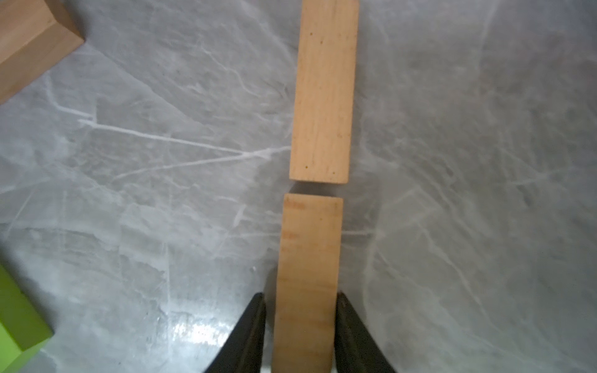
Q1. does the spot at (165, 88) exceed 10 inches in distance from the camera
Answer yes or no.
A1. no

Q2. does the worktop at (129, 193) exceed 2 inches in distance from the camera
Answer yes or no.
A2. yes

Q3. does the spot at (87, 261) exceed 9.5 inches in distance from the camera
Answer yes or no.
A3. no

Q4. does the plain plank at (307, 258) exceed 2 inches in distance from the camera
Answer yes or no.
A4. yes

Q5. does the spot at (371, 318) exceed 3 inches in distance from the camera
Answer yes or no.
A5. yes

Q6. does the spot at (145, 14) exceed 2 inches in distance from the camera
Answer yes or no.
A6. yes

